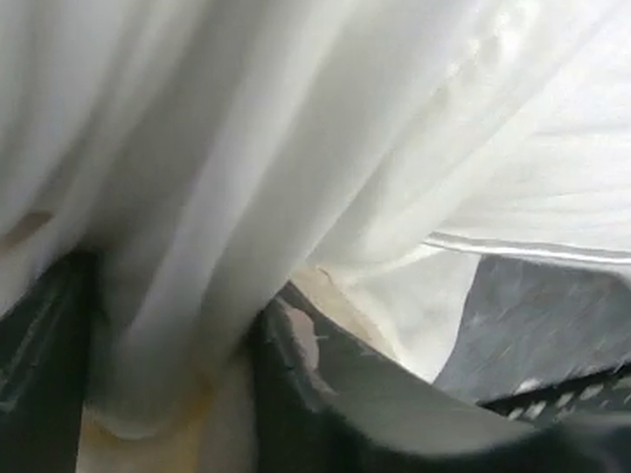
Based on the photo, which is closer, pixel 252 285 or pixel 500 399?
pixel 252 285

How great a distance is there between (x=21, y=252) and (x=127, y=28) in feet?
0.159

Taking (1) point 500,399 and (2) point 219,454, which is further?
(1) point 500,399

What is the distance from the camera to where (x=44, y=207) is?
5.50 inches

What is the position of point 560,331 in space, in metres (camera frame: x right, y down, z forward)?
(0.106, 0.041, 0.361)

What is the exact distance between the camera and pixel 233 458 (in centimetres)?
13.4

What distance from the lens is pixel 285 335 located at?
4.08 inches

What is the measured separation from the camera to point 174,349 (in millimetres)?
130

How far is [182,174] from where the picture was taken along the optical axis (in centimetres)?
13.2

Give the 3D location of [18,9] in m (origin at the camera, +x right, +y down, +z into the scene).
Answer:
(-0.054, -0.041, 0.127)

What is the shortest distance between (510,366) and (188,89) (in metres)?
0.256

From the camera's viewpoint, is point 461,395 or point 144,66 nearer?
point 144,66

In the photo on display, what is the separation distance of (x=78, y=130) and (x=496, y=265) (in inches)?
9.26

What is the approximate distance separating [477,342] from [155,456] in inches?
8.68

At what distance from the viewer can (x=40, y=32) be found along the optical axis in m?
0.127

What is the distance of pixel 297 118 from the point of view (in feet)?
0.429

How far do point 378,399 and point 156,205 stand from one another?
6.6 cm

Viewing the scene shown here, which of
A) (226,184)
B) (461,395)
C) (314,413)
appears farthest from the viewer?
(461,395)

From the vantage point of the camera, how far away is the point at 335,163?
0.139 meters

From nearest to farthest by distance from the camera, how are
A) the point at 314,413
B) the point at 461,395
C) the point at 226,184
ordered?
the point at 314,413 < the point at 226,184 < the point at 461,395

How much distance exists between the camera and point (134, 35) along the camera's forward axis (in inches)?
4.98

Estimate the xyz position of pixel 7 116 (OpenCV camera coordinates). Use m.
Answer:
(-0.058, -0.023, 0.133)

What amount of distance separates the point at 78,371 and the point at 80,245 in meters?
0.027
